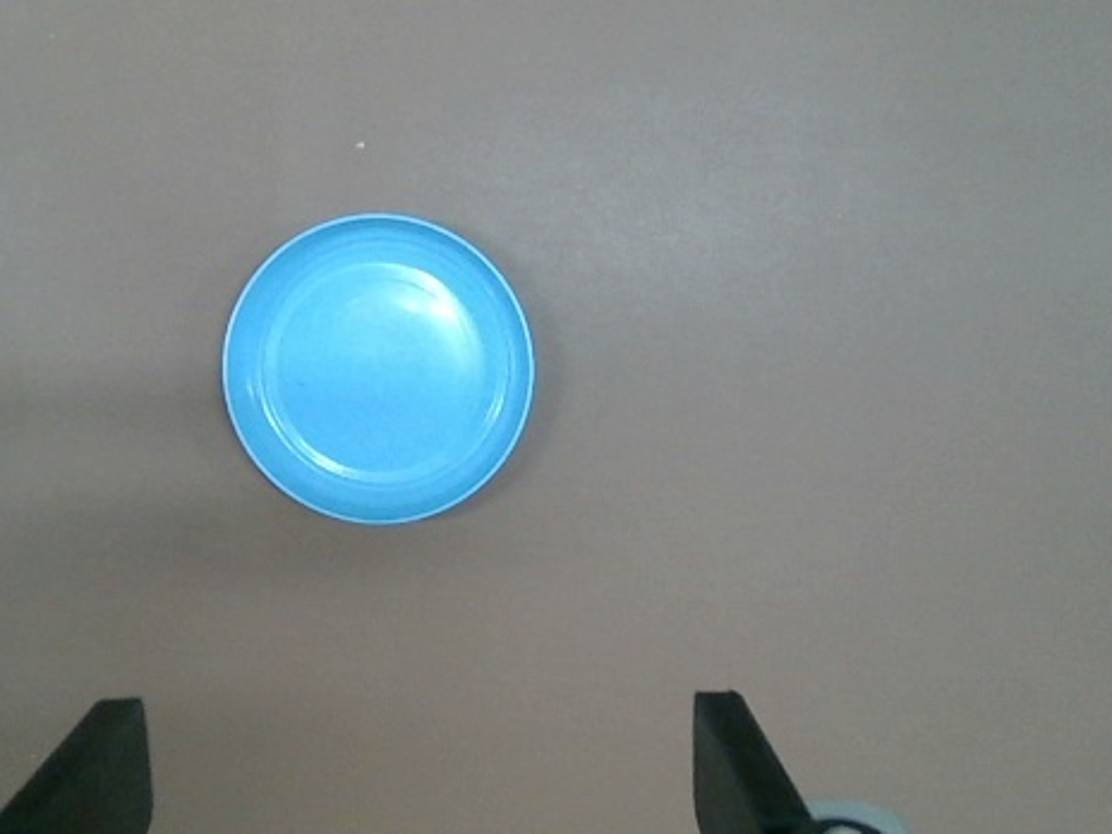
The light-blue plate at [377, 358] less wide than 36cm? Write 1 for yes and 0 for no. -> 1
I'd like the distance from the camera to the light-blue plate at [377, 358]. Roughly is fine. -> About 60cm from the camera.
